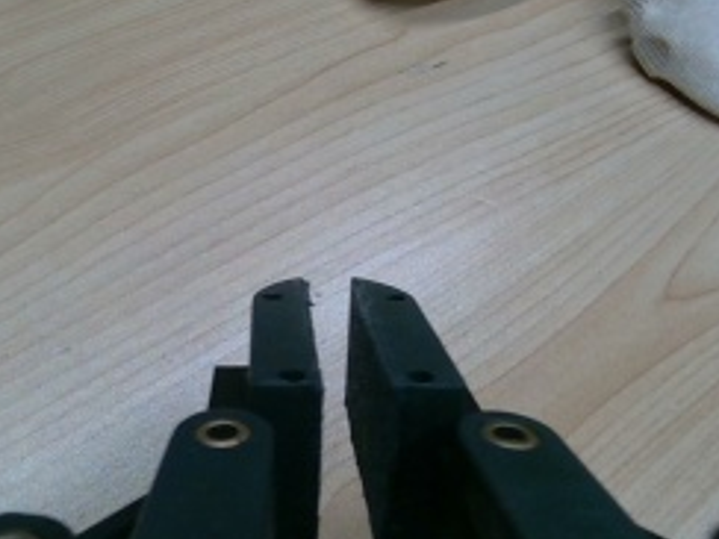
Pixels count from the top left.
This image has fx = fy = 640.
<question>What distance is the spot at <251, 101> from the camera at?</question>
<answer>Close to 20.8 cm.</answer>
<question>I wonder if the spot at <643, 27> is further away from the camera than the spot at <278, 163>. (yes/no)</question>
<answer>yes</answer>
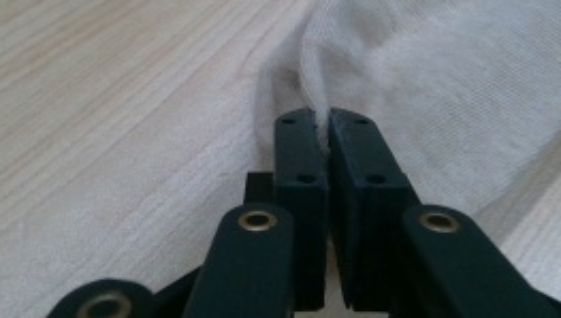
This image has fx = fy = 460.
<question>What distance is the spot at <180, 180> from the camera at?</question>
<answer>Close to 13.3 cm.</answer>
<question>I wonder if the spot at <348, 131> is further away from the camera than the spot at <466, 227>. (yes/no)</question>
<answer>yes</answer>
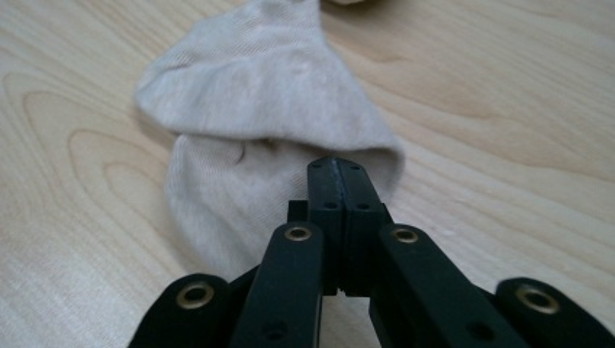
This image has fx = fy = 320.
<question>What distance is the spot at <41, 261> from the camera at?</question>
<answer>Close to 9.9 cm.</answer>
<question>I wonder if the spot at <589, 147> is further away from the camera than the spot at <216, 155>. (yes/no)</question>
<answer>yes</answer>
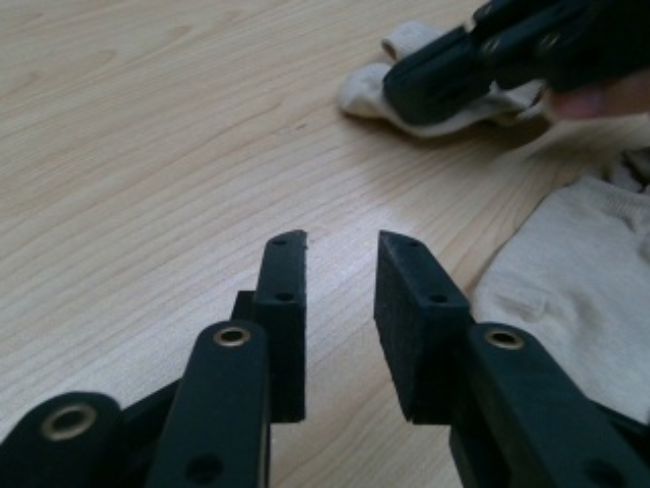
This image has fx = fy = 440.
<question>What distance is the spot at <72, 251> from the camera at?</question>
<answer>Close to 16.4 cm.</answer>
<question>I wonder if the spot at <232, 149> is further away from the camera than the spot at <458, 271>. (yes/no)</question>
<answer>yes</answer>
